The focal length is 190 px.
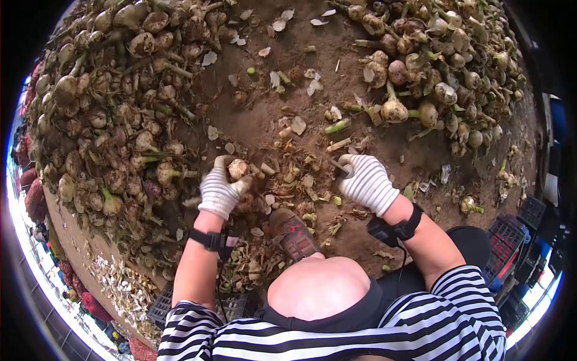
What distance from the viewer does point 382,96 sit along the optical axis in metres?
0.361

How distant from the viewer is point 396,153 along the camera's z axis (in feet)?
1.351

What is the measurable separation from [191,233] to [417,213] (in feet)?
1.280

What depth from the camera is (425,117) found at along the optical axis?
328 mm

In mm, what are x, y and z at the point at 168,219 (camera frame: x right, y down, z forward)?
(-409, 111, 516)

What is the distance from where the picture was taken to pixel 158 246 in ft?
1.769

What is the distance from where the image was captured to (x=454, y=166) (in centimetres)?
41.9

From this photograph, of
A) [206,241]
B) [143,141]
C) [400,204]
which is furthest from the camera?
[143,141]

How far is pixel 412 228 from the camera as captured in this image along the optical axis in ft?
0.787

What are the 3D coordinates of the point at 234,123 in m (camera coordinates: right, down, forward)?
(-0.132, -0.146, 0.408)

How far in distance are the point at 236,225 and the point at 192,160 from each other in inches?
8.34

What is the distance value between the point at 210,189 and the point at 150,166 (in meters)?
0.255

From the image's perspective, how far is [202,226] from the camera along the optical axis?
0.295 m

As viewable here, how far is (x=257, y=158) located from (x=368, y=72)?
322mm

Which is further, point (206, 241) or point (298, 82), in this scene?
point (298, 82)

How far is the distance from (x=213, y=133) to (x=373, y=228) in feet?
1.326

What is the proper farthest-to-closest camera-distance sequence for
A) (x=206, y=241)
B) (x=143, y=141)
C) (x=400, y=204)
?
(x=143, y=141), (x=206, y=241), (x=400, y=204)

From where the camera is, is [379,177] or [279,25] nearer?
[379,177]

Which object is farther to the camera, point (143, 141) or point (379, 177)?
point (143, 141)

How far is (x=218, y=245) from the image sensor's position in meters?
0.315

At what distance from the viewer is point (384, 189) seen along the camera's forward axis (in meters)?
0.263

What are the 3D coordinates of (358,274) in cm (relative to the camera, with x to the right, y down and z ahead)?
(7.8, 10.3, 18.8)

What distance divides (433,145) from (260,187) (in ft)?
1.633
